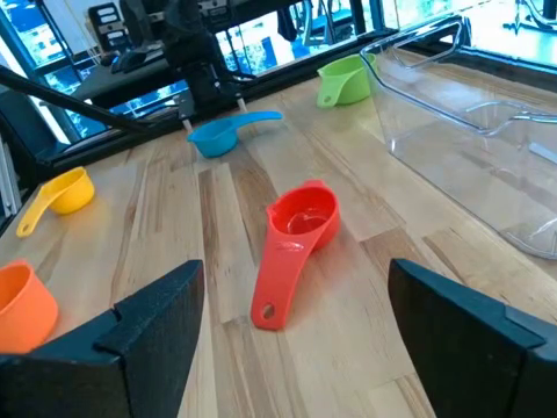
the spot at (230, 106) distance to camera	70 centimetres
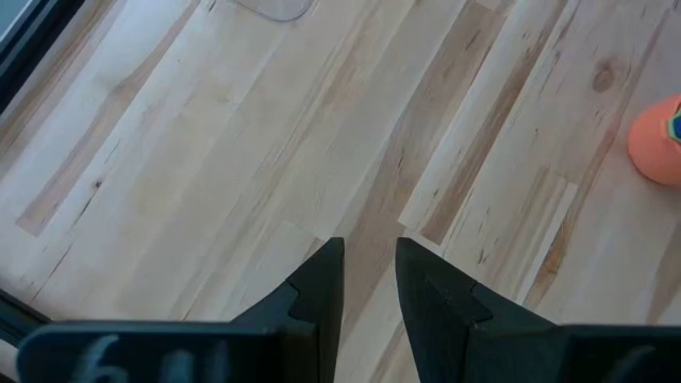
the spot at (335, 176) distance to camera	31 centimetres
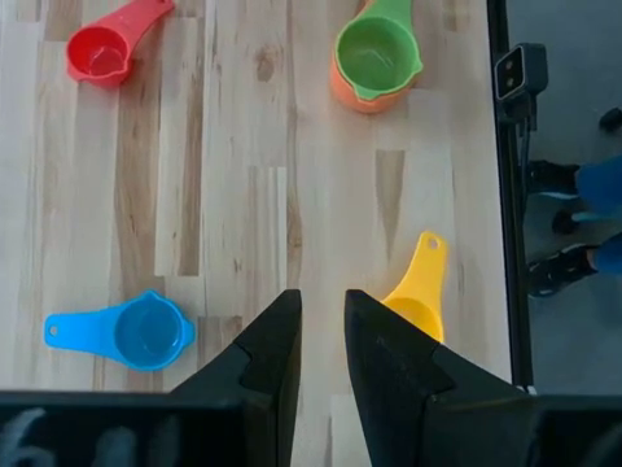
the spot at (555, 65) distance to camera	141 centimetres
